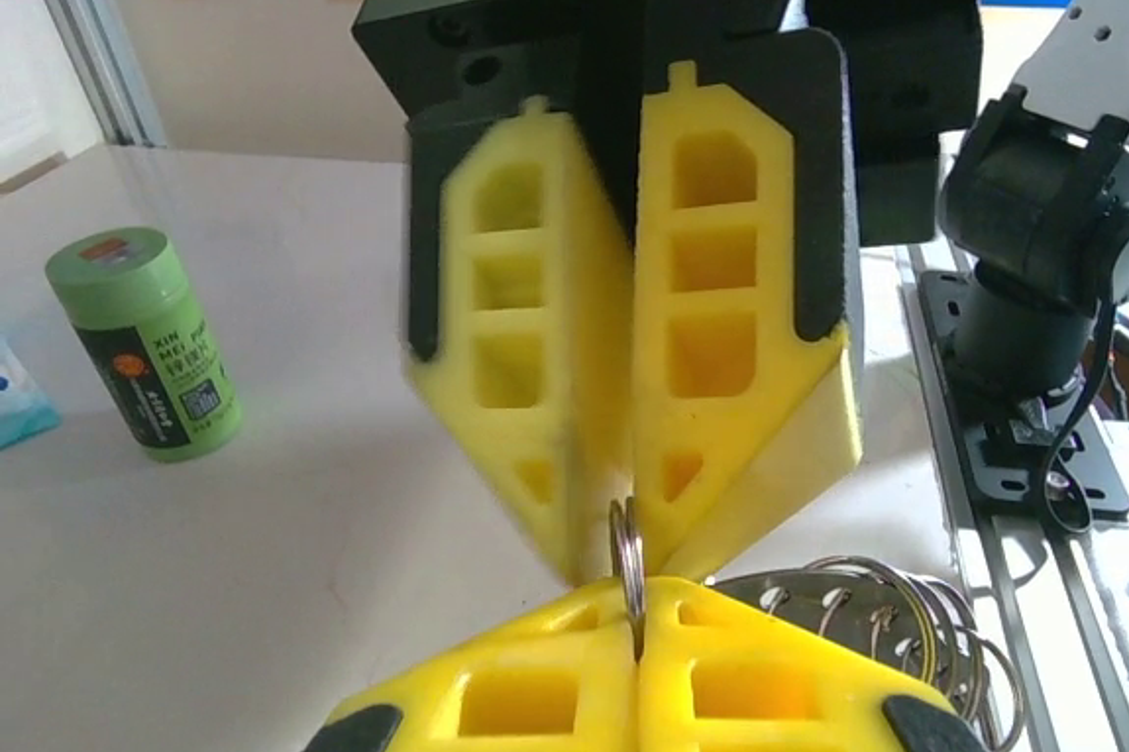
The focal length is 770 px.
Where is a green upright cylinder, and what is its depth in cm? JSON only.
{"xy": [148, 344], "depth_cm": 34.1}
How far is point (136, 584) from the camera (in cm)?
32.5
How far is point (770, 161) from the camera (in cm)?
9.3
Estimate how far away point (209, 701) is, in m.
0.283
